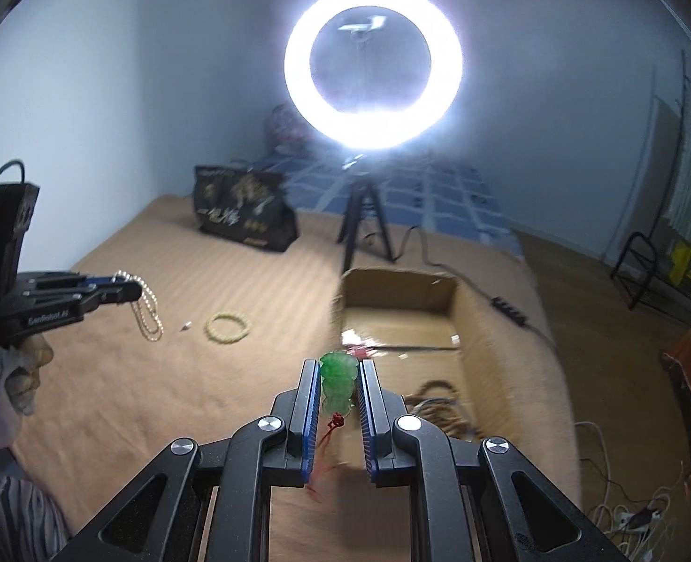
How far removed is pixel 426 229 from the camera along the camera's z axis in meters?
0.678

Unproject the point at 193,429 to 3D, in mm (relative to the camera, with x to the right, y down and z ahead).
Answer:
(-160, 155, 245)

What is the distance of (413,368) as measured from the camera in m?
0.331

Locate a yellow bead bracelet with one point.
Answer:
[227,328]

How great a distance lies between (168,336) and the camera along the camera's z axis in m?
0.340

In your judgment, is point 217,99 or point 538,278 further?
point 538,278

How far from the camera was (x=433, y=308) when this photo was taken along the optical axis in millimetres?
413

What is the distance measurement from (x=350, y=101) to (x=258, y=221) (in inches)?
10.53

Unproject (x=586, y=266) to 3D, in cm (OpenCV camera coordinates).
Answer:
(150.1, -10.9, 133.4)

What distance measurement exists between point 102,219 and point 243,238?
1.334 feet

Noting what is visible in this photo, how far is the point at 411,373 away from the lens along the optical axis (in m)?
0.325

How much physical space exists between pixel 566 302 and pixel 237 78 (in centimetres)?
164.8

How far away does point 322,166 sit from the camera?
1044 millimetres

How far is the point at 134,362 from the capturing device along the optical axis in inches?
11.65

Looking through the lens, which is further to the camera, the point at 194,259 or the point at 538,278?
the point at 538,278

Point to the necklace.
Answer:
(150, 314)

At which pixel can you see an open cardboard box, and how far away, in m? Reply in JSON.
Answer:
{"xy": [401, 292], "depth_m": 0.402}

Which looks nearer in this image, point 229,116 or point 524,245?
point 229,116

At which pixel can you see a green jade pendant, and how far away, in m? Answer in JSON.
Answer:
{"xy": [337, 381], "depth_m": 0.113}

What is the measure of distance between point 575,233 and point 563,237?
95 mm

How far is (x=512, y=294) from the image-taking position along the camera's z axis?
480mm
